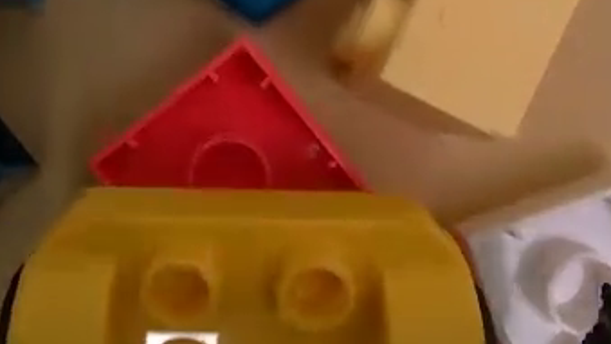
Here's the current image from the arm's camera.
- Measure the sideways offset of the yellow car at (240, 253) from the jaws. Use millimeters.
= 1 left
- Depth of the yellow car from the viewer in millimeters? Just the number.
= 87
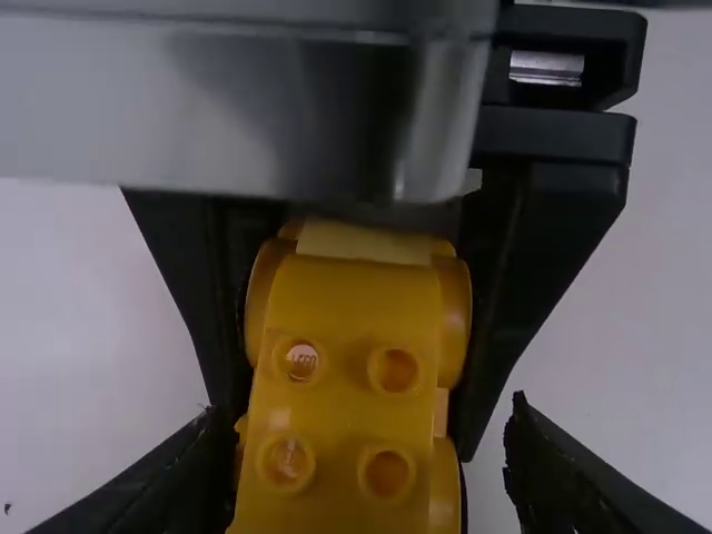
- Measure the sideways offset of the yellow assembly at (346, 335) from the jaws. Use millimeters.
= 4 left
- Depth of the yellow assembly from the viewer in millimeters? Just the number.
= 81
